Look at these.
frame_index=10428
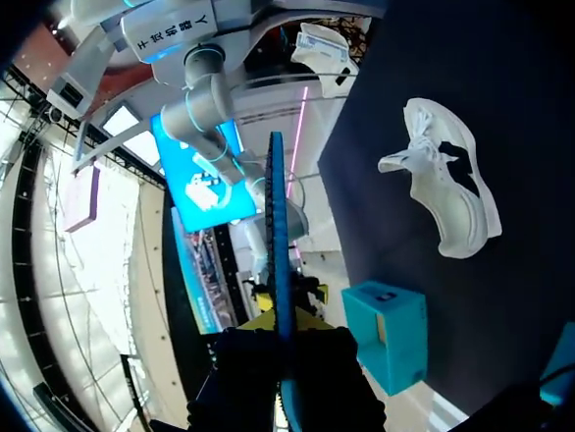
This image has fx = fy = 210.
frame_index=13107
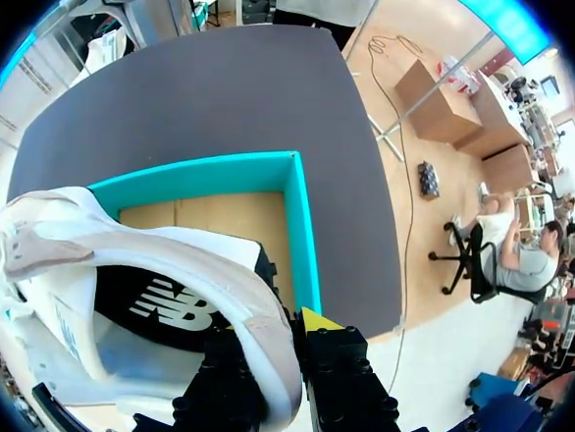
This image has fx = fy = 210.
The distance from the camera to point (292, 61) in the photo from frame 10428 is 1.60 metres.
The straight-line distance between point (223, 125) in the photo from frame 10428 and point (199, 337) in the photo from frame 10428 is 6.65 metres.
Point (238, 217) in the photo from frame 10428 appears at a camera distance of 1.68 metres.
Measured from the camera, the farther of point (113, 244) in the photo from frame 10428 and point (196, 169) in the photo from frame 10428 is point (113, 244) in the photo from frame 10428.
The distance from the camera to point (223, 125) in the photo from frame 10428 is 1.39 metres.
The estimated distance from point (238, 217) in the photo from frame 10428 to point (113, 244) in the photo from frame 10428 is 4.37 metres.
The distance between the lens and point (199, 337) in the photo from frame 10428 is 5.52 metres.
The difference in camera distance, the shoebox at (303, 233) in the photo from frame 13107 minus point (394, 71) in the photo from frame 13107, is -1.33 metres.
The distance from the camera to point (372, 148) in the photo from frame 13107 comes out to 0.45 metres.
